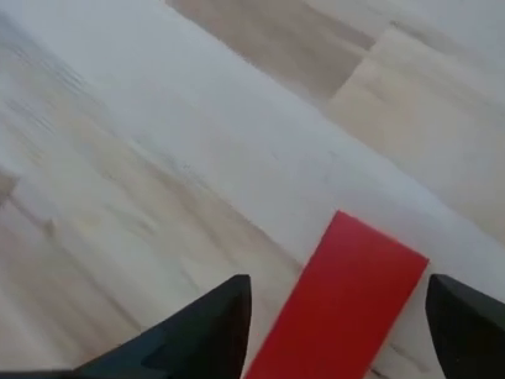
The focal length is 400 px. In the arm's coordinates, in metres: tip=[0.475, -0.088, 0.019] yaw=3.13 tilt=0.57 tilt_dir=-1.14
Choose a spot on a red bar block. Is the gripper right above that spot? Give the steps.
Red bar block: at (335, 324)
Going straight down, the gripper lands at: (346, 292)
Gap right in the image ≈ -0.004 m
Gap up in the image ≈ -0.009 m
Image right, in the arm's axes = (cos(yaw), sin(yaw)) = (cos(3.13), sin(3.13)) = (-1.000, 0.012)
Image up, in the arm's axes = (-sin(yaw), cos(yaw)) = (-0.012, -1.000)
Move = gap right * image right + gap up * image up = -0.004 * (-1.000, 0.012) + (-0.009) * (-0.012, -1.000) = (0.004, 0.009) m
New position = tip + move = (0.475, -0.088) + (0.004, 0.009) = (0.479, -0.079) m
Length of the move = sqrt(0.004^2 + 0.009^2) = 0.010 m
Lined up (within 0.02 m)? 0.010 < 0.02, so yes
